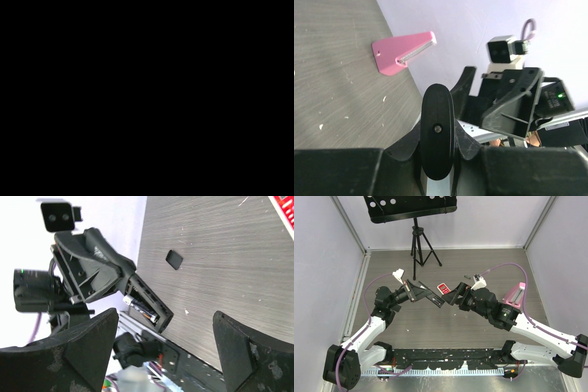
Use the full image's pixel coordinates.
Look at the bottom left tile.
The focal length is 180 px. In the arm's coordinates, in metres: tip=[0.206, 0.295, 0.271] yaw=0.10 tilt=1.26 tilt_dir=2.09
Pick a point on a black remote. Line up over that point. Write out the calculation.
Black remote: pixel (151, 300)
Spot straight below the gripper: (282, 319)
Error right in the image: about -0.030 m
Error up in the image: about 0.016 m
Image right, in the arm's axes = (cos(yaw), sin(yaw)) = (cos(0.10), sin(0.10)) = (0.995, 0.100)
Image up, in the arm's axes = (-sin(yaw), cos(yaw)) = (-0.100, 0.995)
Move = error right * image right + error up * image up = -0.030 * (0.995, 0.100) + 0.016 * (-0.100, 0.995) = (-0.031, 0.013) m
Goal = tip + move = (0.206, 0.295) + (-0.031, 0.013) = (0.175, 0.308) m
Distance to move = sqrt((-0.031)^2 + 0.013^2) = 0.034 m
Lined up to begin with (within 0.02 m)? 0.034 >= 0.02, so no
